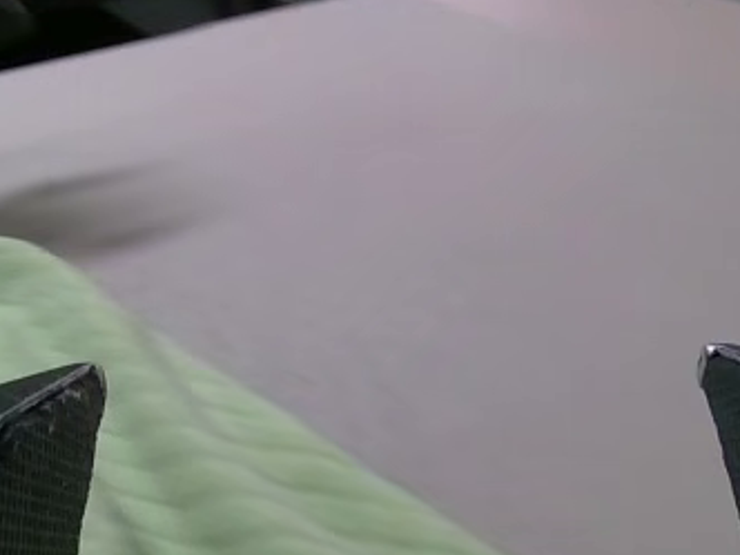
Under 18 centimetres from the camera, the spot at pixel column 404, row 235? Nope.
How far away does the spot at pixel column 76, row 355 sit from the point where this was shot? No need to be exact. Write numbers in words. Thirty-two centimetres.
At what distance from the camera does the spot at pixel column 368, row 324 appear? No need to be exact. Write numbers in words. Thirty-five centimetres.
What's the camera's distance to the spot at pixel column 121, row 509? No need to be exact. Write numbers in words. Twenty-six centimetres.
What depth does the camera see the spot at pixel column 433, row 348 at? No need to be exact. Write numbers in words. Thirty-four centimetres.
